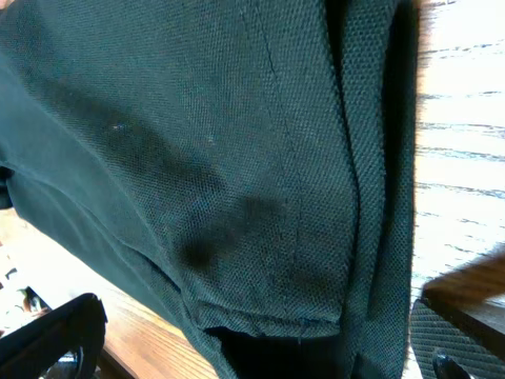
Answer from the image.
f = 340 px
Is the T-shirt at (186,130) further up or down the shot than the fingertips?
up
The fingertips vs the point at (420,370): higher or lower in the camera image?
higher
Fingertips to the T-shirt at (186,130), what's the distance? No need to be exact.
6 cm
